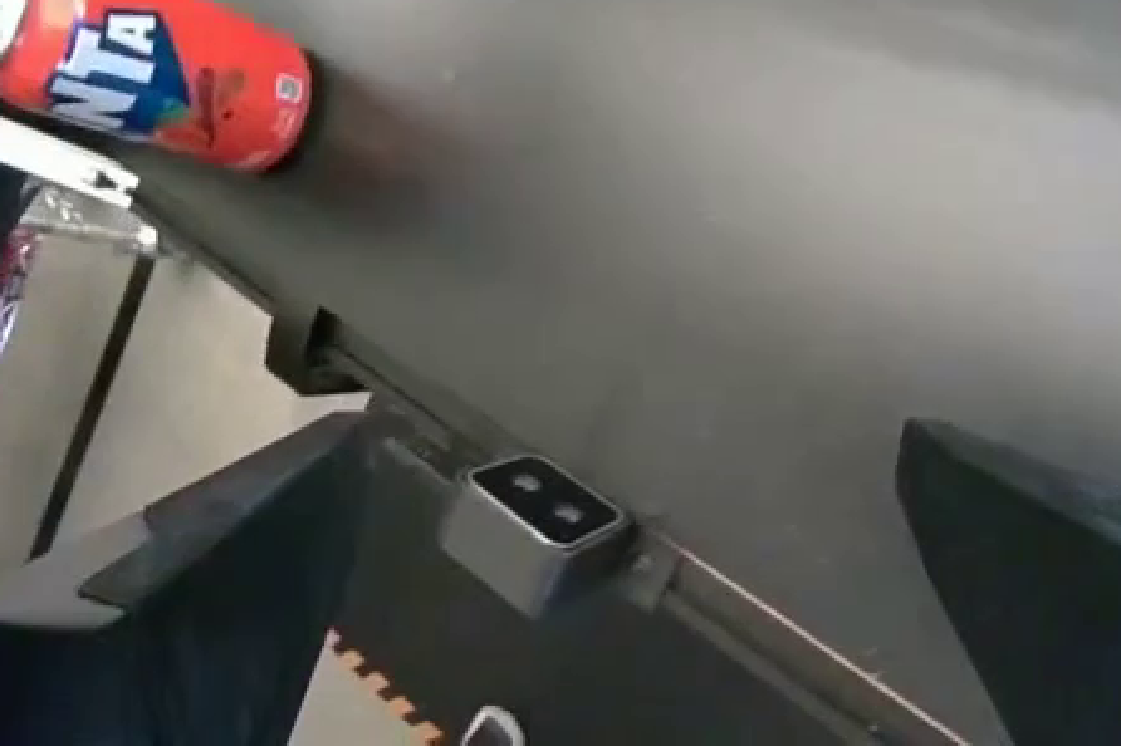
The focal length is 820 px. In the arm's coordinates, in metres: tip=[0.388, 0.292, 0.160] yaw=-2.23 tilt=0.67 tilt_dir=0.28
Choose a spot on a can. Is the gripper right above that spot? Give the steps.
Can: pixel (84, 33)
Where the gripper would land: (880, 371)
Error right in the image ≈ -0.239 m
Error up in the image ≈ 0.113 m
Image right, in the arm's axes = (cos(yaw), sin(yaw)) = (cos(-2.23), sin(-2.23)) = (-0.612, -0.790)
Image up, in the arm's axes = (-sin(yaw), cos(yaw)) = (0.790, -0.612)
Move = error right × image right + error up × image up = -0.239 × (-0.612, -0.790) + 0.113 × (0.790, -0.612) = (0.236, 0.120) m
Goal = tip + move = (0.388, 0.292) + (0.236, 0.120) = (0.624, 0.412) m
Distance to move = √(0.236² + 0.120²) = 0.265 m
Lined up (within 0.02 m)? 0.265 ≥ 0.02, so no
